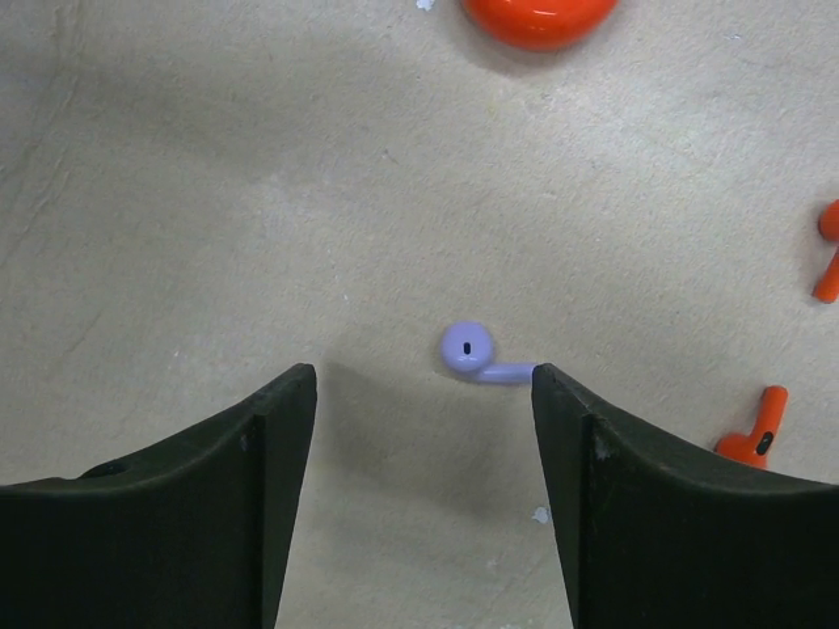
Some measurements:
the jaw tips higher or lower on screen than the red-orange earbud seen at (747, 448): higher
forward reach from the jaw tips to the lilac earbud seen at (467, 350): 0.8 cm
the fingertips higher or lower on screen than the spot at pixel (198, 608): higher
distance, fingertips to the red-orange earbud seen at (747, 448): 10.2 cm
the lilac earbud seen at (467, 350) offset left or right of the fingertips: right: 1.3 cm
